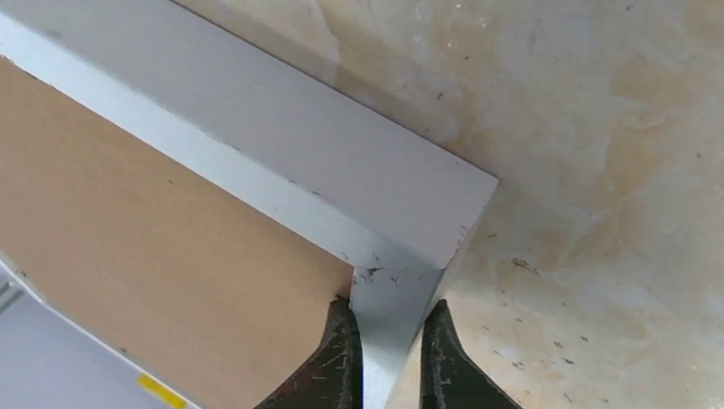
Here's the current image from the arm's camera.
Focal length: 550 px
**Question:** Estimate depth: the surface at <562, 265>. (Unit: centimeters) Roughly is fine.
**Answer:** Maybe 12 cm.

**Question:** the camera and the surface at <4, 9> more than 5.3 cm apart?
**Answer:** yes

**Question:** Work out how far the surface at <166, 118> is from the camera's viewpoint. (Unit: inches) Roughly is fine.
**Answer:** Estimated at 5 in.

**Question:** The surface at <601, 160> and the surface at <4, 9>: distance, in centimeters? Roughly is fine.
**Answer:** It's about 13 cm.

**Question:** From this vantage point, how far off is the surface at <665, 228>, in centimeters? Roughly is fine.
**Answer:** The surface at <665, 228> sits about 9 cm away.

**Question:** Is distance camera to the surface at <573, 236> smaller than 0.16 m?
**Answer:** yes

